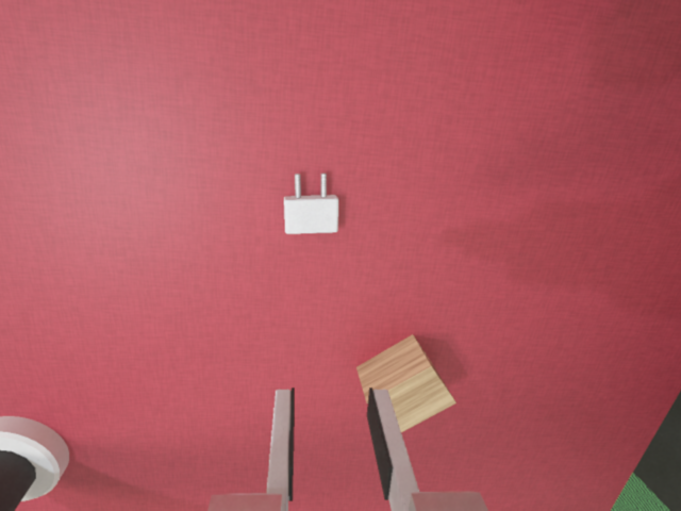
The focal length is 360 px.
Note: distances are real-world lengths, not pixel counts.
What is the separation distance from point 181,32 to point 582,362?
448mm

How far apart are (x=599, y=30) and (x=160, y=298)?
37.6 cm

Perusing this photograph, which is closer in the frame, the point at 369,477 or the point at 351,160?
the point at 351,160

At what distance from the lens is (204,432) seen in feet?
1.13

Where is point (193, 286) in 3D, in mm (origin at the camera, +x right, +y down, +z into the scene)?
(-122, 26, 286)

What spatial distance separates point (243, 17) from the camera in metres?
0.22

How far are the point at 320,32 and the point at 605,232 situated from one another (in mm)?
282

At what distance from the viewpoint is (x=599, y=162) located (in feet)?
0.99

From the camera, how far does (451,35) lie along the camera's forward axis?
248 mm

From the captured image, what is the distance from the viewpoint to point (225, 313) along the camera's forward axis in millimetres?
299

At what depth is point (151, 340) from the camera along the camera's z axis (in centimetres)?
29.8

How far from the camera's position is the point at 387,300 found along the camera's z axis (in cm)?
31.9

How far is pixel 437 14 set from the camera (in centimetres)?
24.2

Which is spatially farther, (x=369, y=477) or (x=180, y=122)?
(x=369, y=477)

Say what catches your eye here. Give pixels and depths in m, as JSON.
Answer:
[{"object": "block", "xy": [407, 382], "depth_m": 0.299}, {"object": "plug", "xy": [311, 210], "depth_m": 0.263}]

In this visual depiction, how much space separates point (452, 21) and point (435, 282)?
0.19 metres

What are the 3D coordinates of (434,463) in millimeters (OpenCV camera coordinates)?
(100, 229, 407)
